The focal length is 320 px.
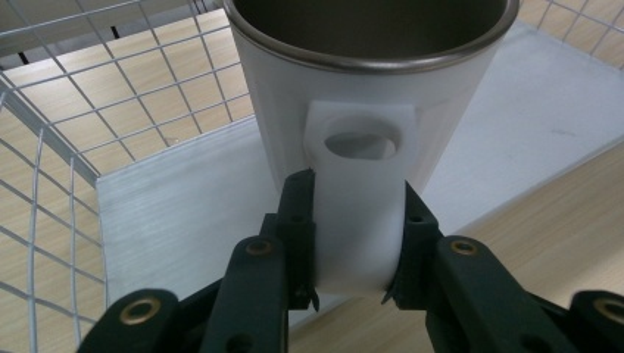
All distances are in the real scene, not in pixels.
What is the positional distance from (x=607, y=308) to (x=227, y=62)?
317mm

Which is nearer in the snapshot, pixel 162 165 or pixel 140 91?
pixel 162 165

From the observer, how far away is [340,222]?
0.076 m

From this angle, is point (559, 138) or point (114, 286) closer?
point (114, 286)

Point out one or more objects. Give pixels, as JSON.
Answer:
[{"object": "mug", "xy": [368, 81]}]

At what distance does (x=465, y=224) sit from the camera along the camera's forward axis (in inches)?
7.15

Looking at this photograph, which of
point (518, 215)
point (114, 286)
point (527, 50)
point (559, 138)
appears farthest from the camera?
point (527, 50)

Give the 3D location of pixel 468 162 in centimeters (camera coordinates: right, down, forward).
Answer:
(10.5, -0.9, 21.0)

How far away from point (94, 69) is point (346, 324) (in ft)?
1.109

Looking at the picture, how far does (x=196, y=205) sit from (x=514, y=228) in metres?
0.197

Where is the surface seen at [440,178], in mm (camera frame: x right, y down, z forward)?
(83, 2, 203)

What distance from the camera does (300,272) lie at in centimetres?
7.7

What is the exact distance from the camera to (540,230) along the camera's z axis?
0.628 ft

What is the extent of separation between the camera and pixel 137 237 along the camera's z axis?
0.190 meters

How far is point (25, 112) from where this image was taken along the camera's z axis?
17.6 cm

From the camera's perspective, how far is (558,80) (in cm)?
25.8

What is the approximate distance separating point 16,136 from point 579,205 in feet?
1.397

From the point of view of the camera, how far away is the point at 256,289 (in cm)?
5.9
